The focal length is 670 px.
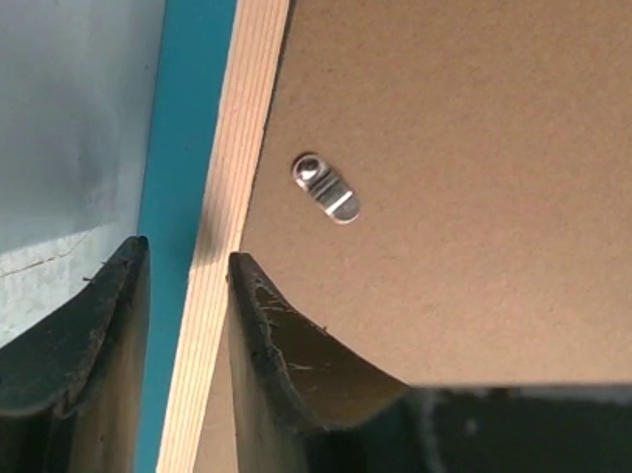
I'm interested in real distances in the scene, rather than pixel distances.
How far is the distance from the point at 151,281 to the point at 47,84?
0.048 metres

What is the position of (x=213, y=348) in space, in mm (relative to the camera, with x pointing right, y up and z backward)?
(-26, -28, -166)

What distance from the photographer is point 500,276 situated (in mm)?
212

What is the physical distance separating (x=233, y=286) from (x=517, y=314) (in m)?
0.131

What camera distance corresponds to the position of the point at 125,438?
0.099 meters

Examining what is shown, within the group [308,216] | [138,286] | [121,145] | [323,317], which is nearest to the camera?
[138,286]

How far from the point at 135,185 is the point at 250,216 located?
0.092 feet

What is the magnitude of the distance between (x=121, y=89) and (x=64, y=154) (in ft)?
0.059

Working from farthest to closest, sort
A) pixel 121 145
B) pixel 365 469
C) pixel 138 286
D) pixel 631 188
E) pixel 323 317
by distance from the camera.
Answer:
pixel 631 188, pixel 323 317, pixel 121 145, pixel 138 286, pixel 365 469

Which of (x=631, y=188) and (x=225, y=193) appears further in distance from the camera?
(x=631, y=188)

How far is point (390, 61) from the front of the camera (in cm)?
15.4

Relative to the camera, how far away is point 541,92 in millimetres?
179

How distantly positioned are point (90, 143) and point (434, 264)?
104mm

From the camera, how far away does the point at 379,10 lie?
0.146 meters

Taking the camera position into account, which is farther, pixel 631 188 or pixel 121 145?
pixel 631 188

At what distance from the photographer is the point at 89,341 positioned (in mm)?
87

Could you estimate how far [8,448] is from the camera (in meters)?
0.043

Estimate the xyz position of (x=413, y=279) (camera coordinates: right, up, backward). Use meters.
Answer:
(0.026, -0.012, -0.196)

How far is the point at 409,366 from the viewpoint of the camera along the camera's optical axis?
216mm

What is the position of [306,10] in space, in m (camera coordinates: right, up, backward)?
(-0.002, 0.047, -0.137)

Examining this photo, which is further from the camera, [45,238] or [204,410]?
[204,410]

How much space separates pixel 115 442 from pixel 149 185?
74 mm

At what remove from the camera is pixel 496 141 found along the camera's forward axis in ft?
0.595
